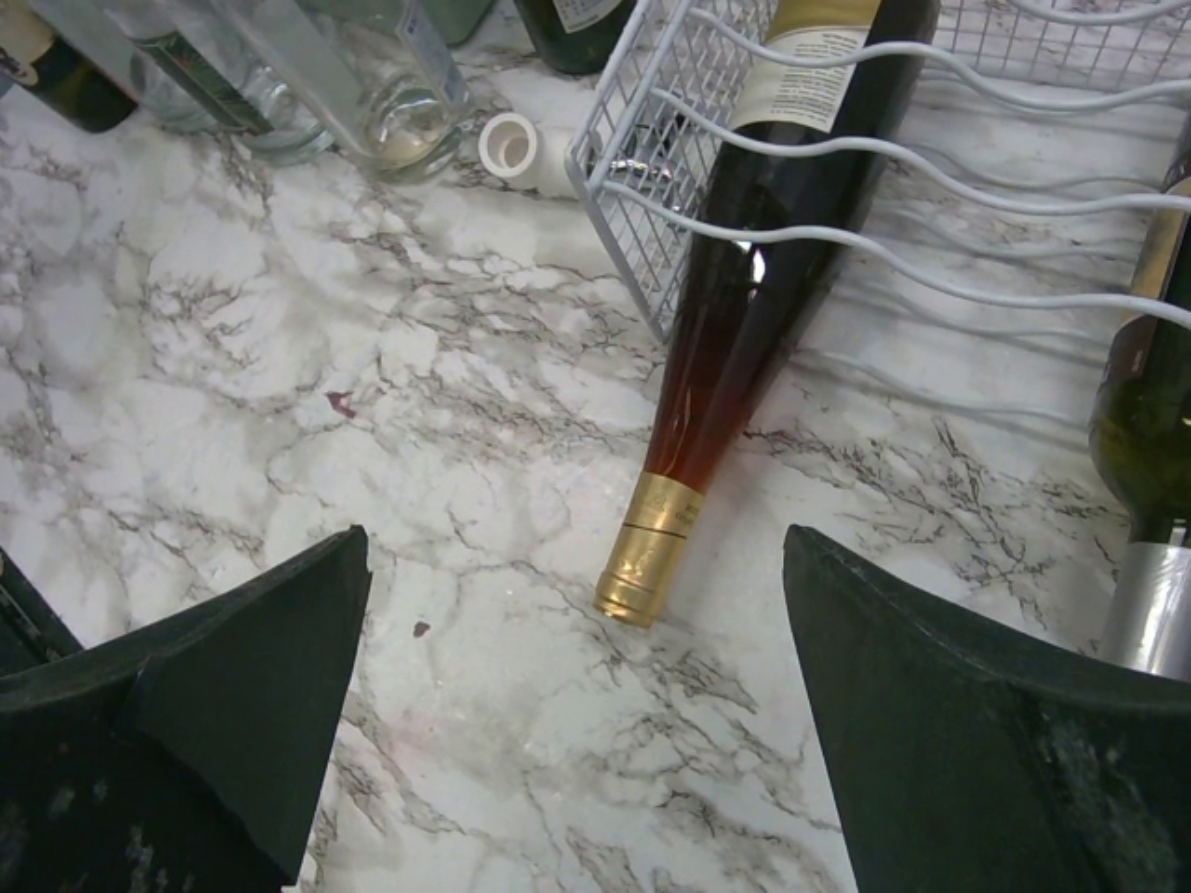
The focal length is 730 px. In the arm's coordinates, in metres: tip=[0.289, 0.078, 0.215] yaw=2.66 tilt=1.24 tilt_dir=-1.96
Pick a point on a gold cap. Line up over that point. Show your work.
Gold cap: at (663, 510)
Going straight down, the gripper lands at: (710, 643)
Offset right in the picture ≈ -0.009 m
Offset up in the picture ≈ 0.050 m
Picture right, in the arm's axes = (cos(yaw), sin(yaw)) = (cos(2.66), sin(2.66)) = (-0.886, 0.463)
Picture up, in the arm's axes = (-sin(yaw), cos(yaw)) = (-0.463, -0.886)
Move = offset right × picture right + offset up × picture up = -0.009 × (-0.886, 0.463) + 0.050 × (-0.463, -0.886) = (-0.015, -0.048) m
New position = tip + move = (0.289, 0.078) + (-0.015, -0.048) = (0.274, 0.030) m
Distance to move = √((-0.015)² + (-0.048)²) = 0.050 m
Lined up before moving (within 0.02 m)? 0.050 ≥ 0.02, so no
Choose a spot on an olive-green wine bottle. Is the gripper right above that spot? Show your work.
Olive-green wine bottle: at (572, 32)
Going straight down, the gripper lands at: (710, 643)
Offset right in the picture ≈ -0.050 m
Offset up in the picture ≈ 0.342 m
Picture right, in the arm's axes = (cos(yaw), sin(yaw)) = (cos(2.66), sin(2.66)) = (-0.886, 0.463)
Picture up, in the arm's axes = (-sin(yaw), cos(yaw)) = (-0.463, -0.886)
Move = offset right × picture right + offset up × picture up = -0.050 × (-0.886, 0.463) + 0.342 × (-0.463, -0.886) = (-0.114, -0.326) m
New position = tip + move = (0.289, 0.078) + (-0.114, -0.326) = (0.175, -0.248) m
Distance to move = √((-0.114)² + (-0.326)²) = 0.345 m
Lined up (within 0.02 m)? 0.345 ≥ 0.02, so no
